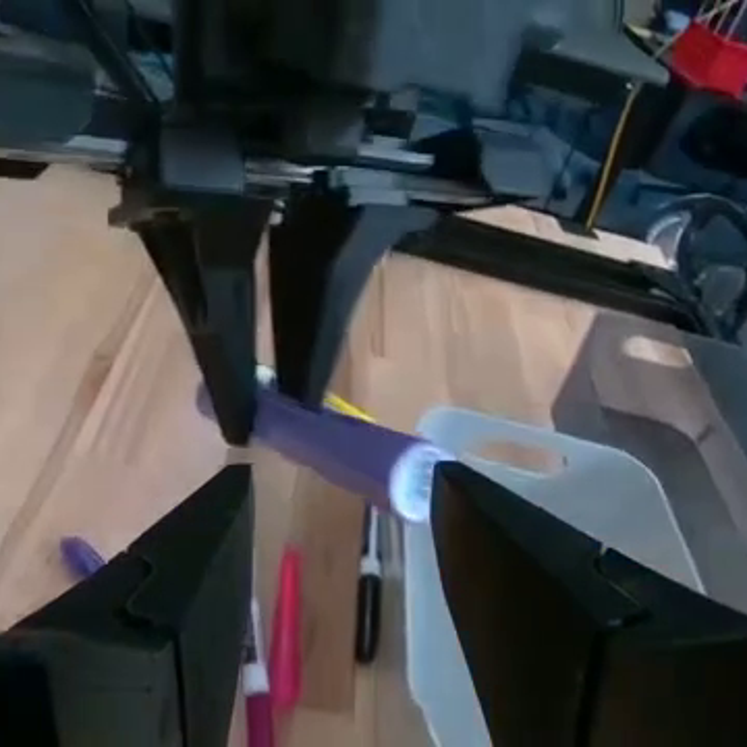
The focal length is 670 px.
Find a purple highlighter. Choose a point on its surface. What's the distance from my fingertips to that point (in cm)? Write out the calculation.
Where the fingertips would meet: pixel (354, 490), depth ≈ 10.9 cm
Purple highlighter: pixel (368, 457), depth ≈ 14.6 cm
Forward = object depth - fingertip depth = 14.6 - 10.9 = 3.7 cm
Right of the fingertips ≈ 0.7 cm
Down from the fingertips ≈ -0.1 cm
Distance = sqrt(forward^2 + right^2 + down^2) = sqrt(3.7^2 + 0.7^2 + (-0.1)^2) = 3.8 cm
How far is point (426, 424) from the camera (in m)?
0.350
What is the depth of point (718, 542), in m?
0.352
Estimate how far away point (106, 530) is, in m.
0.353
